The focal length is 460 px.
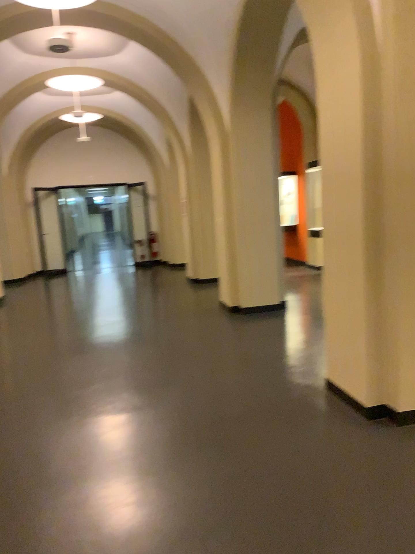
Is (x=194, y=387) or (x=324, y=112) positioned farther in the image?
(x=194, y=387)

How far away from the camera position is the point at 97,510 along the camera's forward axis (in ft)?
7.40

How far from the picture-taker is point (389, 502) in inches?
85.4

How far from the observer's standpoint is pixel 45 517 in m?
2.23

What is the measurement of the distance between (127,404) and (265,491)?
1.44m

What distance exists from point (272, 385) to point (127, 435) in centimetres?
122

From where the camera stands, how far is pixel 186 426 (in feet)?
9.97

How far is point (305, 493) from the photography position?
227cm

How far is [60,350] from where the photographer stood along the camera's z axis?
4844 mm

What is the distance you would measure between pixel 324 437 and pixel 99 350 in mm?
2715

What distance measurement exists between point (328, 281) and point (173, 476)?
1778mm

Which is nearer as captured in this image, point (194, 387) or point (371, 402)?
point (371, 402)

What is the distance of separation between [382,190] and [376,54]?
0.81 metres

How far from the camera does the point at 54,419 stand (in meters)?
3.27

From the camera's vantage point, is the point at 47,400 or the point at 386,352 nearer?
the point at 386,352

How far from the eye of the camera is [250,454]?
8.71ft

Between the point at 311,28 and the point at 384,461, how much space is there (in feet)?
8.65

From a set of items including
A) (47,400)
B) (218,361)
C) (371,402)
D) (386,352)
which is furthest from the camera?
(218,361)

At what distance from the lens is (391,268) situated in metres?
2.63

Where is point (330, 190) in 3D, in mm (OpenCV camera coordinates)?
(879, -569, 3266)

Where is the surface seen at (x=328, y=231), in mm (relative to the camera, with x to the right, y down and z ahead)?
(891, -287, 3367)

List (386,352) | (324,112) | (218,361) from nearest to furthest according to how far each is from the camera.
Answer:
1. (386,352)
2. (324,112)
3. (218,361)

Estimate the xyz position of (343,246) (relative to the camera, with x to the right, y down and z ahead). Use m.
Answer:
(0.93, -0.16, 3.12)
